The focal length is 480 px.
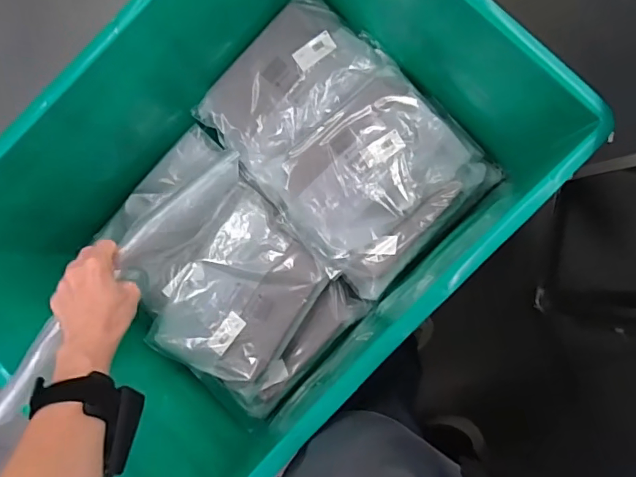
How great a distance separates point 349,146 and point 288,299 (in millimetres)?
339

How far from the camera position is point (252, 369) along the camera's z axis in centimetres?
96.9

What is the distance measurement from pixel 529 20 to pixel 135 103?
1.097 m

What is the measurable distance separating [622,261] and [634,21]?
0.631 metres

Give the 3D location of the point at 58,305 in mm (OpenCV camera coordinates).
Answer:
(-245, 63, 458)

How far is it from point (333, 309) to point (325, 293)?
40 millimetres

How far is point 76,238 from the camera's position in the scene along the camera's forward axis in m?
1.008

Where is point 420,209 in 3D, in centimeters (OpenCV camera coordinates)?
(20.7, -6.0, 97.1)

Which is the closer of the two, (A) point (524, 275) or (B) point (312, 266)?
(B) point (312, 266)

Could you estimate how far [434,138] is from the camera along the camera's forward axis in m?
0.954

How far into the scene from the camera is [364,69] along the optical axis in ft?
3.295

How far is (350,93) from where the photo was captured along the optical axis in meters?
1.013

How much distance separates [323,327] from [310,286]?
9.8 centimetres

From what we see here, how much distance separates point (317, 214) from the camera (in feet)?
3.179

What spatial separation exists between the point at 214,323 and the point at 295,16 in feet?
2.152

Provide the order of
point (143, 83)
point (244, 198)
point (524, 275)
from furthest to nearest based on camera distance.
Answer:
1. point (524, 275)
2. point (244, 198)
3. point (143, 83)

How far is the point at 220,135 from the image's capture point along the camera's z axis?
3.347 feet

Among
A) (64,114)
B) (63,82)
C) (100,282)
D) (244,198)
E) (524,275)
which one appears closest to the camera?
(100,282)

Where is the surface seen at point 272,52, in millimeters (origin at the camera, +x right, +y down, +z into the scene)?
(-95, -387, 996)

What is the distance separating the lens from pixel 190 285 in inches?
39.62

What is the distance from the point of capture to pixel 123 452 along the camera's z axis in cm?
40.6

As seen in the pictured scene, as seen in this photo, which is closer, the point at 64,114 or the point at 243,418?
the point at 64,114

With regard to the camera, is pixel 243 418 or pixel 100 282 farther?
pixel 243 418
